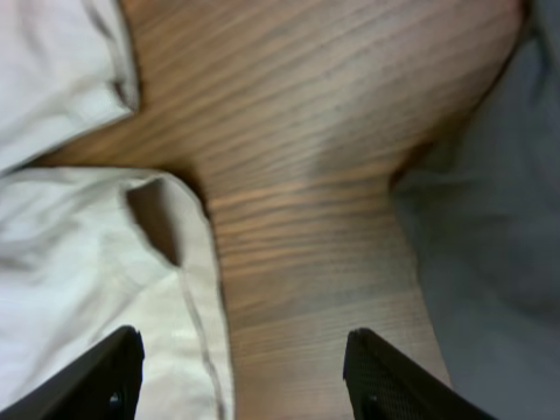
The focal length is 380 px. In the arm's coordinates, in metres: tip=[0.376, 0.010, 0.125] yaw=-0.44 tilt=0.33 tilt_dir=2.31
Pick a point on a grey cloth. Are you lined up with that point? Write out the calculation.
Grey cloth: pixel (506, 196)
Where the gripper would land: (314, 204)
Offset right in the picture ≈ 0.086 m
Offset up in the picture ≈ 0.017 m
Picture right, in the arm's axes = (cos(yaw), sin(yaw)) = (cos(-0.44), sin(-0.44)) = (0.905, -0.426)
Picture up, in the arm's axes = (-sin(yaw), cos(yaw)) = (0.426, 0.905)
Move = offset right · picture right + offset up · picture up = 0.086 · (0.905, -0.426) + 0.017 · (0.426, 0.905) = (0.085, -0.021) m
New position = tip + move = (0.376, 0.010) + (0.085, -0.021) = (0.461, -0.011) m
Length of the move = √(0.085² + (-0.021)²) = 0.088 m
Lined up (within 0.02 m)? 0.088 ≥ 0.02, so no
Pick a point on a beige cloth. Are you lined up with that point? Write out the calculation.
Beige cloth: pixel (19, 264)
Where the gripper would land: (314, 204)
Offset right in the picture ≈ -0.235 m
Offset up in the picture ≈ -0.075 m
Picture right, in the arm's axes = (cos(yaw), sin(yaw)) = (cos(-0.44), sin(-0.44)) = (0.905, -0.426)
Picture up, in the arm's axes = (-sin(yaw), cos(yaw)) = (0.426, 0.905)
Move = offset right · picture right + offset up · picture up = -0.235 · (0.905, -0.426) + (-0.075) · (0.426, 0.905) = (-0.245, 0.032) m
New position = tip + move = (0.376, 0.010) + (-0.245, 0.032) = (0.131, 0.042) m
Length of the move = √((-0.245)² + 0.032²) = 0.247 m
Lined up (within 0.02 m)? 0.247 ≥ 0.02, so no
